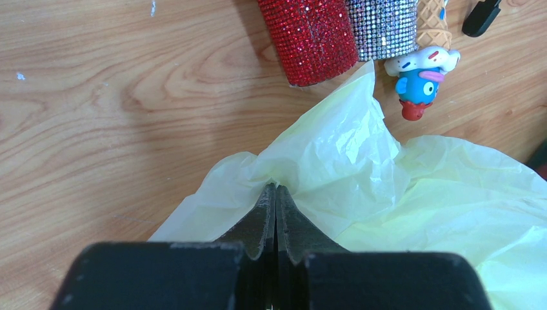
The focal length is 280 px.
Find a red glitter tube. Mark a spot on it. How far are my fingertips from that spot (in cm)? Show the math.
Where the fingertips would meet: pixel (275, 190), depth ≈ 14.9 cm
Red glitter tube: pixel (308, 24), depth ≈ 12.5 cm
Ahead = object depth - fingertip depth = 12.5 - 14.9 = -2.4 cm
Right of the fingertips ≈ 1.5 cm
Down from the fingertips ≈ -7.8 cm
Total distance = √(ahead² + right² + down²) = √((-2.4)² + 1.5² + (-7.8)²) = 8.3 cm
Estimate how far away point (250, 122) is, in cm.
16.5
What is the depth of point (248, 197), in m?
0.148
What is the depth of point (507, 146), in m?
0.273
